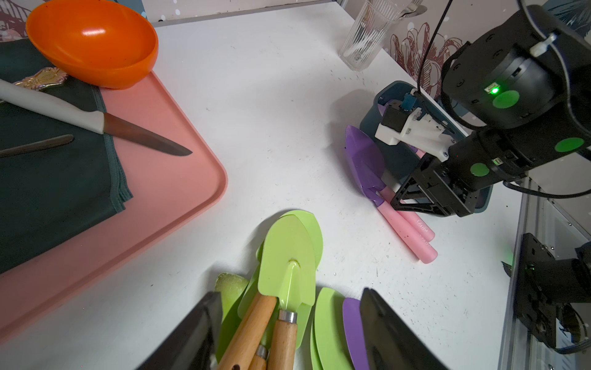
1. farther from camera: the point at (x=62, y=293) or the point at (x=443, y=341)? Return JSON.
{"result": "point at (x=443, y=341)"}
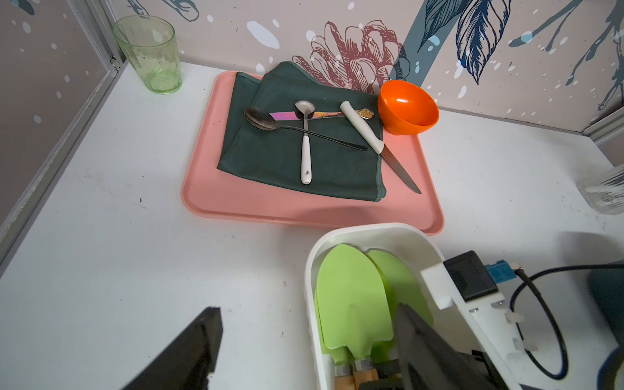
2. farther from camera: the point at (x=494, y=60) or the point at (x=144, y=279)? Return JSON.
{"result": "point at (x=494, y=60)"}
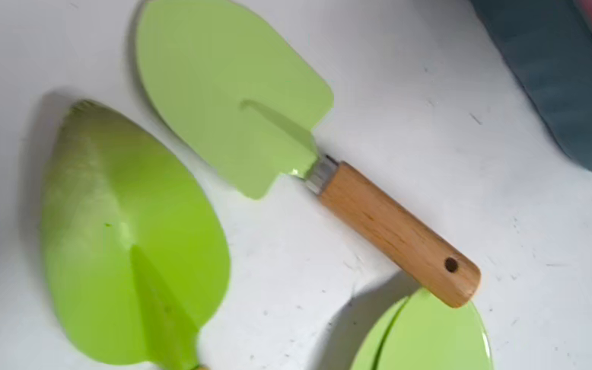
3. farther from camera: the point at (x=584, y=133) or the point at (x=373, y=218)? Return JSON.
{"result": "point at (x=584, y=133)"}
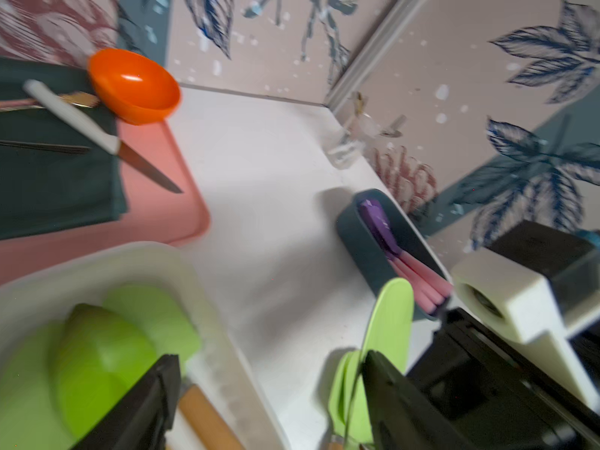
4. farther from camera: the point at (x=493, y=208) or the point at (x=58, y=339)? Return JSON.
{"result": "point at (x=493, y=208)"}
